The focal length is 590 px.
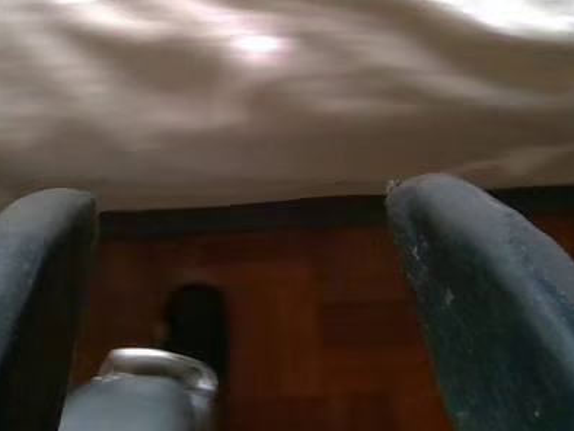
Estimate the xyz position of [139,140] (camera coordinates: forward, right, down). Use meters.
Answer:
(0.280, -0.074, -0.037)

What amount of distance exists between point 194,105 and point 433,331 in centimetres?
20.5

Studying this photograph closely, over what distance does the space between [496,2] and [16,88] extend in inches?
8.54

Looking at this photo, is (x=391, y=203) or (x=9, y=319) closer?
(x=9, y=319)

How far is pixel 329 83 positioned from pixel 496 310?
0.688 ft

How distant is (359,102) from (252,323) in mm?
471

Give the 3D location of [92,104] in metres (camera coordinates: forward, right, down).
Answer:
(0.260, -0.091, -0.052)

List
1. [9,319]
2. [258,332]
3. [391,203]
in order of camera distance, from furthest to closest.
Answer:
[258,332], [391,203], [9,319]

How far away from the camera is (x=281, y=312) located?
27.82 inches

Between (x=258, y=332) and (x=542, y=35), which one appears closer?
(x=542, y=35)

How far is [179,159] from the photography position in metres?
0.298

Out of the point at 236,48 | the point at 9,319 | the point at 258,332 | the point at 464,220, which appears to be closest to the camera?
the point at 9,319

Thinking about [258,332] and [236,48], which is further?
[258,332]

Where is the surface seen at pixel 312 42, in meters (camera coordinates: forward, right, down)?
(0.255, 0.011, -0.077)

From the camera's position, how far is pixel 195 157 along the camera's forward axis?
0.299 metres

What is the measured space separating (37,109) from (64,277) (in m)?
0.208

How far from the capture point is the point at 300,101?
0.897ft

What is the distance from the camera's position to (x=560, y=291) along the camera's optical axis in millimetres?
67

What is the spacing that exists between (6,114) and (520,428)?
0.838 ft

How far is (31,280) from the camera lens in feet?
0.215

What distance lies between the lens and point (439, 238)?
8.4cm

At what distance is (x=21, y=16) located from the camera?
237 mm

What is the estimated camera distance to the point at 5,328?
59 millimetres
